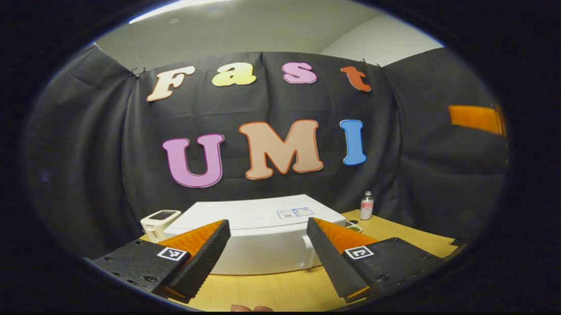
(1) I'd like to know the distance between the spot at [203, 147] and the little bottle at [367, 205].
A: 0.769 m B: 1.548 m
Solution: A
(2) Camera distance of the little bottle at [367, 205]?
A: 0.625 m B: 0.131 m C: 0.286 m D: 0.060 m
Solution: A
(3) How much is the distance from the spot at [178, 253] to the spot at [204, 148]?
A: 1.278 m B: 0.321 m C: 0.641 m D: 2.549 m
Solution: C
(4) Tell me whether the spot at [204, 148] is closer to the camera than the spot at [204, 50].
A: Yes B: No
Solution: A
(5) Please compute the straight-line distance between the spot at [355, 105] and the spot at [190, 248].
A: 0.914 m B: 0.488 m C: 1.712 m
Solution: A
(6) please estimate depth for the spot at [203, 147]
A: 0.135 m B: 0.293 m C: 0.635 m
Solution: C
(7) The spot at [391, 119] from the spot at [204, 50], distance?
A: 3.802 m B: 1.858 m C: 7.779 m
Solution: B
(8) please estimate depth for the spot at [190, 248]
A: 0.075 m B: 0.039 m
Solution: A
